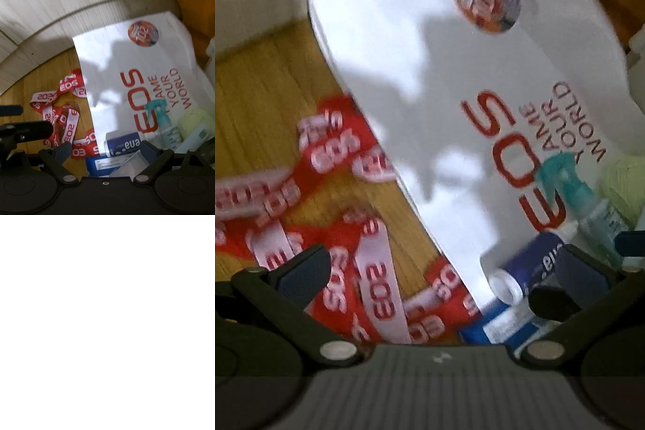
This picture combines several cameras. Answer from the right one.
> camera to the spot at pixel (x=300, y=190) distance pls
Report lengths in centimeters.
About 27.4 cm from the camera.
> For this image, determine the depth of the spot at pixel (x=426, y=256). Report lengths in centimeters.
About 31.0 cm.
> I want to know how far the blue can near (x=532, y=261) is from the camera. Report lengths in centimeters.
About 29.7 cm from the camera.
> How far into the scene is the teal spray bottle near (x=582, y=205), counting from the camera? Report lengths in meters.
Somewhere near 0.336 m.
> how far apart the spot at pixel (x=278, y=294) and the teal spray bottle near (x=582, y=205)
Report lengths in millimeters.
Straight line: 316 mm.
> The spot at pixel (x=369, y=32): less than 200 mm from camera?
no
